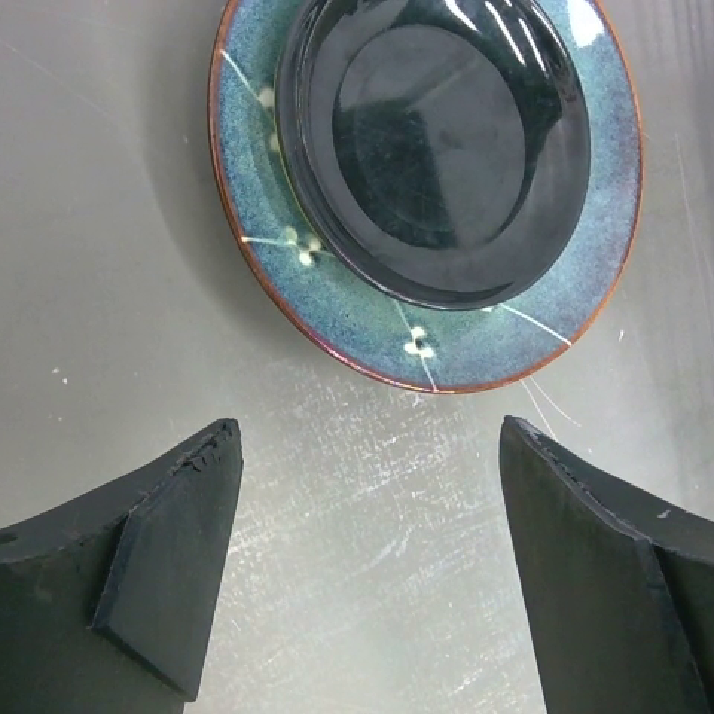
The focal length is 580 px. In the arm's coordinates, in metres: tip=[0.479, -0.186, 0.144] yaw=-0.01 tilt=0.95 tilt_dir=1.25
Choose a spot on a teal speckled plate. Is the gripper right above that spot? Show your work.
Teal speckled plate: pixel (408, 345)
Where the gripper would land: (265, 403)
Offset right in the image ≈ 0.056 m
Offset up in the image ≈ 0.026 m
Image right, in the arm's axes = (cos(yaw), sin(yaw)) = (cos(-0.01), sin(-0.01)) = (1.000, -0.010)
Image up, in the arm's axes = (-sin(yaw), cos(yaw)) = (0.010, 1.000)
Move = offset right · image right + offset up · image up = 0.056 · (1.000, -0.010) + 0.026 · (0.010, 1.000) = (0.056, 0.025) m
New position = tip + move = (0.479, -0.186) + (0.056, 0.025) = (0.535, -0.161) m
Distance to move = √(0.056² + 0.025²) = 0.061 m
Lined up (within 0.02 m)? 0.061 ≥ 0.02, so no
